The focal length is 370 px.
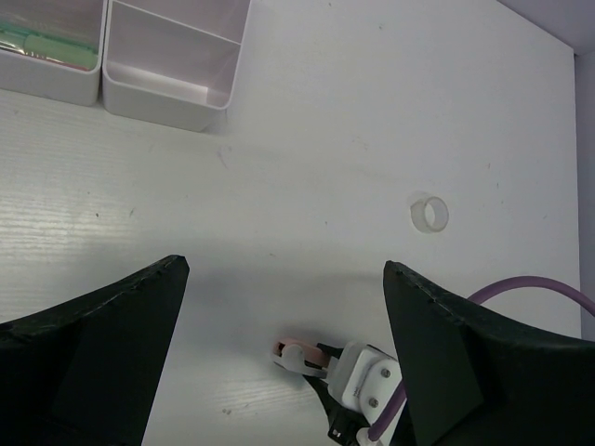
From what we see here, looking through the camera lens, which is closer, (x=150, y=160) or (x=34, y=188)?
(x=34, y=188)

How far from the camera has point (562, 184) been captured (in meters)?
0.70

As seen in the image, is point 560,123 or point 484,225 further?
point 560,123

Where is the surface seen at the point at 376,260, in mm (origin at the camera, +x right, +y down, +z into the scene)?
(98, 43, 457)

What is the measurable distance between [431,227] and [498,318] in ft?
1.47

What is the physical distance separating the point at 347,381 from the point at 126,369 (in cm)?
17.0

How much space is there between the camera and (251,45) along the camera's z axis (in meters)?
0.39

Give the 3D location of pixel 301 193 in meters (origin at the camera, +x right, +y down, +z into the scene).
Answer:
(0.005, -0.036, 0.409)

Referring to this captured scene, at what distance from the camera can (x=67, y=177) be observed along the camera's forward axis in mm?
300

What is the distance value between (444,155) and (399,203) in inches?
4.75

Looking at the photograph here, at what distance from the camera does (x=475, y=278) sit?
0.55m

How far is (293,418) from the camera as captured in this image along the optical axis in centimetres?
38.9

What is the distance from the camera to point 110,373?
0.301 feet

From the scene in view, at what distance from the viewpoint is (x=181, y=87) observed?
346 mm

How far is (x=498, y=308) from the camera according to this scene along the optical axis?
0.58 meters

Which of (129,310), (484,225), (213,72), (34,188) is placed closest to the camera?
(129,310)

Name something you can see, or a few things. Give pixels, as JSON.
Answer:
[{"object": "container", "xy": [168, 88]}, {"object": "tape ring", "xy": [429, 214]}]

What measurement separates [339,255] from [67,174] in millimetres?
284
